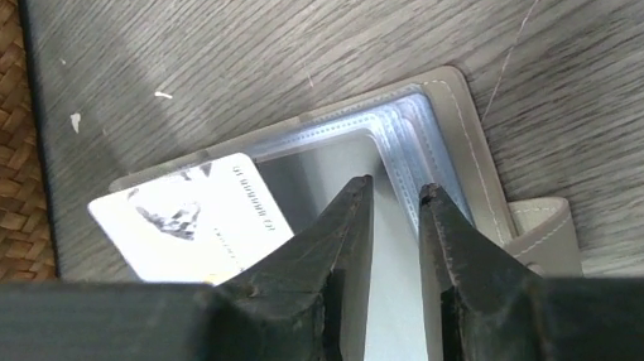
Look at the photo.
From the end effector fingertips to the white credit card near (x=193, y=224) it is 9 cm.
